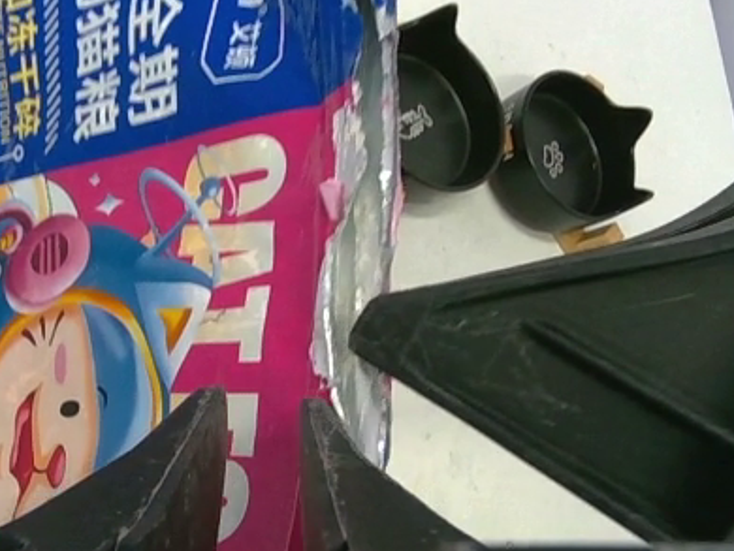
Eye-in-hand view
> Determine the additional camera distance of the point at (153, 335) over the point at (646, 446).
The gap is 3.7 centimetres.
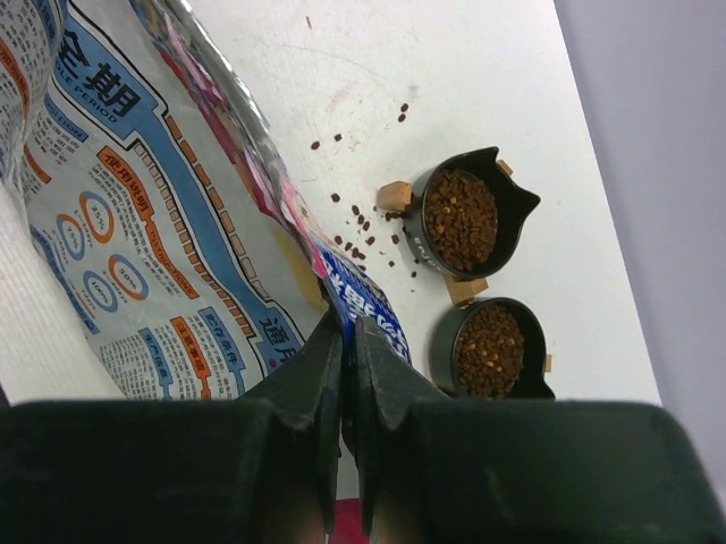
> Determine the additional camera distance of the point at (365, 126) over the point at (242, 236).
The gap is 31.0 centimetres.
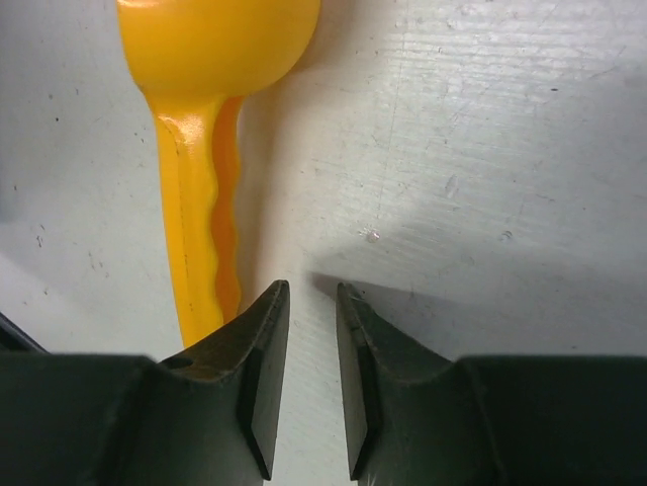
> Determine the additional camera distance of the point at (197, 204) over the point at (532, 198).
The gap is 2.2 centimetres.
